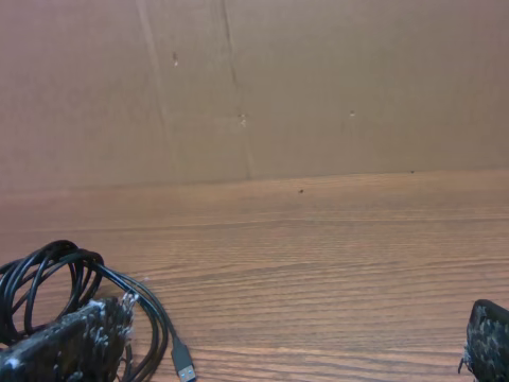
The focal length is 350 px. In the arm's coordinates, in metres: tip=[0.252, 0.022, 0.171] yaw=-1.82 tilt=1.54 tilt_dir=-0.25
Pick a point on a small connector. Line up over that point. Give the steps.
Small connector: pixel (181, 357)
Spot straight below the gripper: below the picture
Offset right in the picture ≈ -0.124 m
Offset up in the picture ≈ 0.134 m
Picture right, in the arm's axes = (cos(yaw), sin(yaw)) = (cos(-1.82), sin(-1.82)) = (-0.247, -0.969)
Picture up, in the arm's axes = (-sin(yaw), cos(yaw)) = (0.969, -0.247)
Move = offset right × picture right + offset up × picture up = -0.124 × (-0.247, -0.969) + 0.134 × (0.969, -0.247) = (0.160, 0.087) m
Goal = tip + move = (0.252, 0.022) + (0.160, 0.087) = (0.412, 0.109) m
Distance to move = √(0.160² + 0.087²) = 0.182 m
Lined up before moving (within 0.02 m)? 0.182 ≥ 0.02, so no
